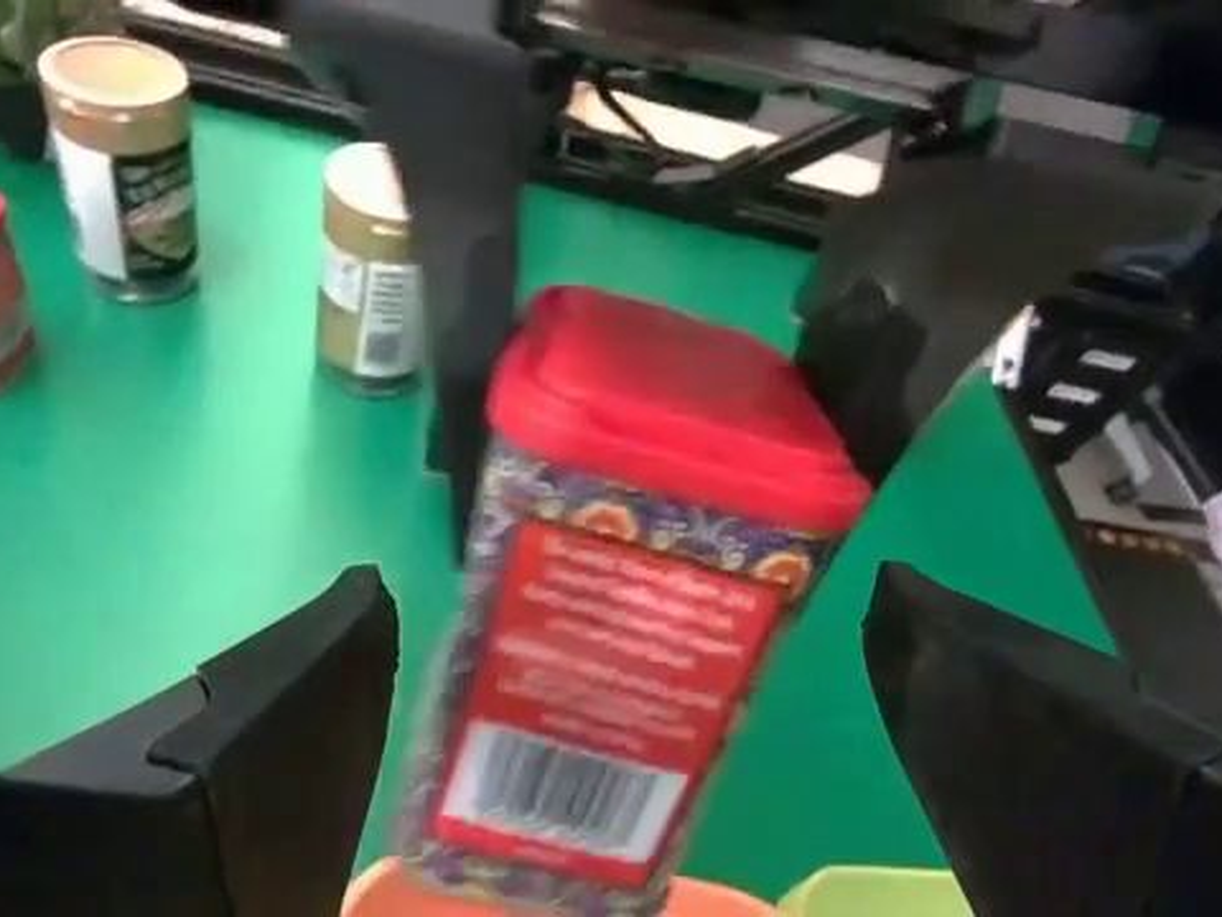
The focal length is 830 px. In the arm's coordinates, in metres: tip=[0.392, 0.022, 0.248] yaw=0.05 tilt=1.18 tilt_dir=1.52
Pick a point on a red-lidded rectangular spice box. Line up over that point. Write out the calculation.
Red-lidded rectangular spice box: pixel (627, 599)
Spot straight below the gripper: (628, 609)
Gap right in the image ≈ -0.003 m
Gap up in the image ≈ -0.005 m
Image right, in the arm's axes = (cos(yaw), sin(yaw)) = (cos(0.05), sin(0.05)) = (0.999, 0.050)
Image up, in the arm's axes = (-sin(yaw), cos(yaw)) = (-0.050, 0.999)
Move = gap right × image right + gap up × image up = -0.003 × (0.999, 0.050) + (-0.005) × (-0.050, 0.999) = (-0.003, -0.005) m
Goal = tip + move = (0.392, 0.022) + (-0.003, -0.005) = (0.389, 0.017) m
Length of the move = √((-0.003)² + (-0.005)²) = 0.006 m
Lined up already (within 0.02 m)? 0.006 < 0.02, so yes
